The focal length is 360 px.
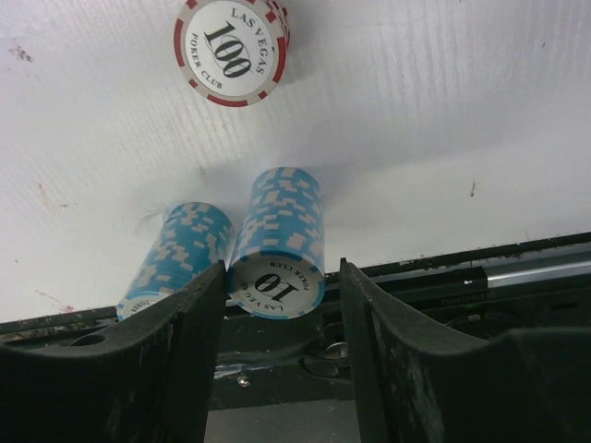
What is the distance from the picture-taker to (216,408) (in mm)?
342

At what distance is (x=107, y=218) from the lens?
0.21 meters

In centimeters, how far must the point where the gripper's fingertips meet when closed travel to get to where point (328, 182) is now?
6.3

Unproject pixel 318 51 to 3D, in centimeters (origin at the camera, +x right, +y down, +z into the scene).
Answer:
(0.9, -7.3, 15.4)

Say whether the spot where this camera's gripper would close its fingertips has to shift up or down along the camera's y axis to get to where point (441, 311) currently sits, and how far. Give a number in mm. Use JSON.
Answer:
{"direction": "down", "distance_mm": 39}

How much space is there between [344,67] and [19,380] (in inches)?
6.03

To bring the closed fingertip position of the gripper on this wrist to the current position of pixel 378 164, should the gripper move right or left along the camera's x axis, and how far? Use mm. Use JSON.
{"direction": "right", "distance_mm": 47}

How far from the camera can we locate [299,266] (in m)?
0.13

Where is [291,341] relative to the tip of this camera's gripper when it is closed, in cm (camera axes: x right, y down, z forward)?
(0.1, 7.1, 12.7)

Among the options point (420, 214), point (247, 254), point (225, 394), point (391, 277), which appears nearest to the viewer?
point (247, 254)

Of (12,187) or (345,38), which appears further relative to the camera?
(12,187)

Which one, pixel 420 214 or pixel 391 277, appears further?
pixel 391 277

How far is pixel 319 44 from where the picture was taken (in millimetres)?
152

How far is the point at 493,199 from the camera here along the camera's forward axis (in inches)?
7.58

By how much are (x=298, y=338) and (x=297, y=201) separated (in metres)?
0.15

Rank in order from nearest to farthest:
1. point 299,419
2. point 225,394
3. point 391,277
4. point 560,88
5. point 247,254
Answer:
point 247,254 → point 560,88 → point 391,277 → point 225,394 → point 299,419

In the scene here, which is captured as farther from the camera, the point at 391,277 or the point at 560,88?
the point at 391,277

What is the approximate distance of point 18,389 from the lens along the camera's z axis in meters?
0.04

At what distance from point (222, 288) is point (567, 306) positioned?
0.744ft

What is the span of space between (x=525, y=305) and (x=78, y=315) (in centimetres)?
31.5

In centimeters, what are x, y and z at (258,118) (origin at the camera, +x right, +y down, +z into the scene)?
(-1.9, -5.0, 17.3)

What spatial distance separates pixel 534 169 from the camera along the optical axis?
0.18 m

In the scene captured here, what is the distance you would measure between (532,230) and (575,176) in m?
0.04

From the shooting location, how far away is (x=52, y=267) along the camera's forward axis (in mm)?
241

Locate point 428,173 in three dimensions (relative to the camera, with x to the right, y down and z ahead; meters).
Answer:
(0.067, -0.025, 0.185)

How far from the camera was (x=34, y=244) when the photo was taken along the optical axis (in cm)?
22.9

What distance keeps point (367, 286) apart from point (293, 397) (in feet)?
0.82
